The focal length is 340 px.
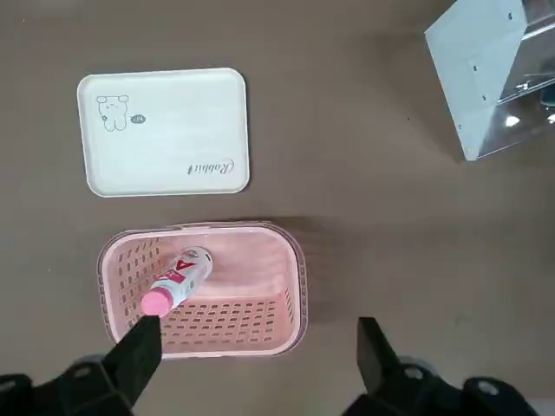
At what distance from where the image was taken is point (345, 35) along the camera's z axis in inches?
22.86

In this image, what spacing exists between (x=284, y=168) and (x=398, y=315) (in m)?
0.357

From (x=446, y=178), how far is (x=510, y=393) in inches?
23.02

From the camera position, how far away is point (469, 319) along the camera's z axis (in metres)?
0.645

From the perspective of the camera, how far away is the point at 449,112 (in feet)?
1.939

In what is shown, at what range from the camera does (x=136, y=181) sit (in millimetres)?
632

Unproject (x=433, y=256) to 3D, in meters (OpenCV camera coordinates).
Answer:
(0.290, 0.082, 0.630)

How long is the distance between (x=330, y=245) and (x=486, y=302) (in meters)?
0.320

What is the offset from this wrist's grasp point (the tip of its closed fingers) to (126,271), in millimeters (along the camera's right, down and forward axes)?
(-234, 43, 375)

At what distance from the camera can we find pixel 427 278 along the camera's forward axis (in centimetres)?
63.7

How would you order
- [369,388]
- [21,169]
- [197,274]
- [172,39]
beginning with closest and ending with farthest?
[369,388] → [197,274] → [172,39] → [21,169]

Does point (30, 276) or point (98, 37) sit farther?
point (30, 276)

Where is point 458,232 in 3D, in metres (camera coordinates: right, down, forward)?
(0.333, 0.037, 0.622)

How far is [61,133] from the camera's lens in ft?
2.052

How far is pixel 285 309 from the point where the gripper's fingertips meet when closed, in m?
0.451

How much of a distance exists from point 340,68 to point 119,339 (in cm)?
56.9

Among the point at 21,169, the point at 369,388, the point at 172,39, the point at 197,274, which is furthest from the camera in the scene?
the point at 21,169

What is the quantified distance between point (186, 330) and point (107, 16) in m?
0.565

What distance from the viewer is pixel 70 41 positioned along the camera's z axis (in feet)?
1.969

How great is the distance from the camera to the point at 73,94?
614 millimetres

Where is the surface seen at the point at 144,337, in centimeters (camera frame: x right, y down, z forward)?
(-5.0, 4.7, 12.5)

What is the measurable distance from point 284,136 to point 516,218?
0.453m

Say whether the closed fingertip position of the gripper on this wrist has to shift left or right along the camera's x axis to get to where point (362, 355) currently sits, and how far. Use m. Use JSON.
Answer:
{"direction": "right", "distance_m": 0.041}

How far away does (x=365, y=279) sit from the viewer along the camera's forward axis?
64.2cm

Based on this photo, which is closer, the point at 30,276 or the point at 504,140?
the point at 504,140

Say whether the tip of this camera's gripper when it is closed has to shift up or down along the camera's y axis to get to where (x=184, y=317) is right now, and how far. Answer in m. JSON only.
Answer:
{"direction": "down", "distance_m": 0.138}

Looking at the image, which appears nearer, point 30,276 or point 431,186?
point 431,186
